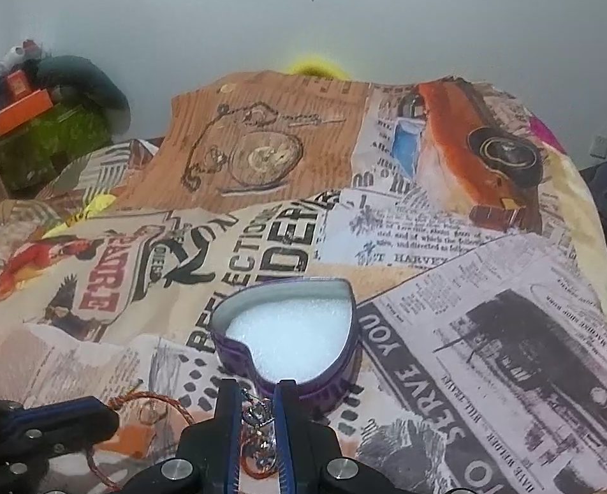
So which is further, the spot at pixel [402, 142] or the spot at pixel [278, 330]?
Answer: the spot at pixel [402, 142]
Estimate, in the real 3D scene, the distance from the spot at pixel [111, 91] to the spot at pixel [30, 168]. A rough figure will do. Don't use digits.
Answer: fifty-one centimetres
Pick the nearer of the spot at pixel [111, 91] and the spot at pixel [278, 108].
Answer: the spot at pixel [278, 108]
